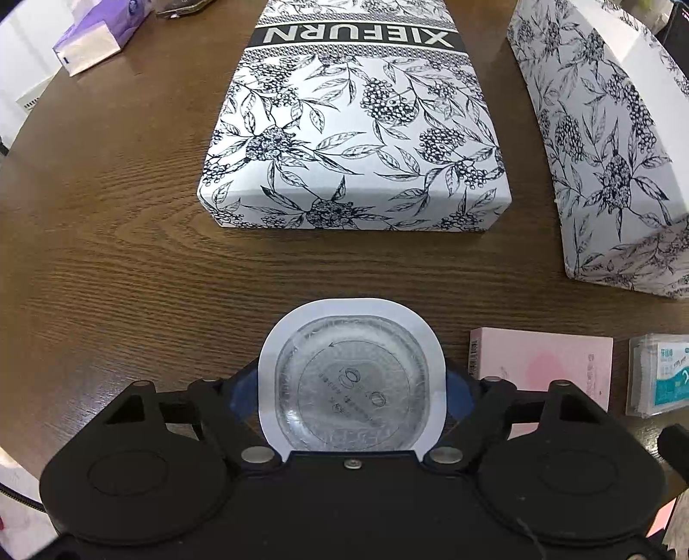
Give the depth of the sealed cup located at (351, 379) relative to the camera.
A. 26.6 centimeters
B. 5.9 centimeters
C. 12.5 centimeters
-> C
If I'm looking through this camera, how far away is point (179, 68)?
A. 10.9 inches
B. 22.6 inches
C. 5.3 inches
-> A
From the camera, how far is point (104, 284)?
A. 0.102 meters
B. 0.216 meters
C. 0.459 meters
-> B
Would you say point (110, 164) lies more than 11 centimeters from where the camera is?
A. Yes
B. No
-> A
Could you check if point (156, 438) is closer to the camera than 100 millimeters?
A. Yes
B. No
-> A
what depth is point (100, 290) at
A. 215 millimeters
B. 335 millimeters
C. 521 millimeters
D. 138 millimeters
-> A
